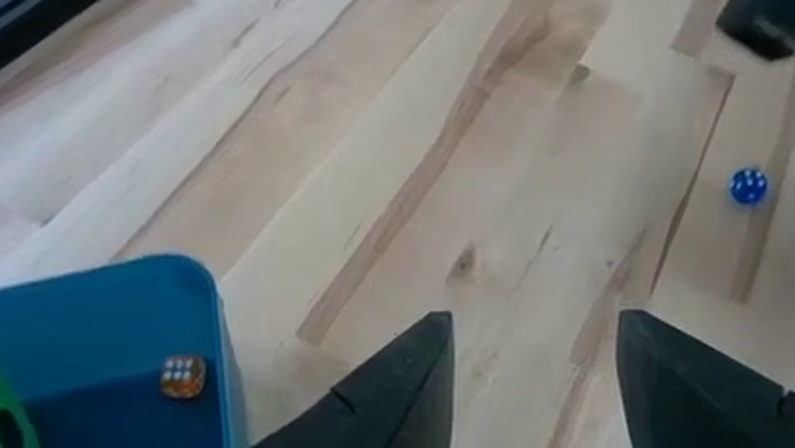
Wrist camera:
The lateral shift required before the jaws line up with the small orange die @ (x=183, y=381) is 13 cm to the left.
To be level with the small orange die @ (x=183, y=381), the gripper must still advance 12 cm.
In image space, the end effector points at the small orange die @ (x=183, y=381) after moving down.
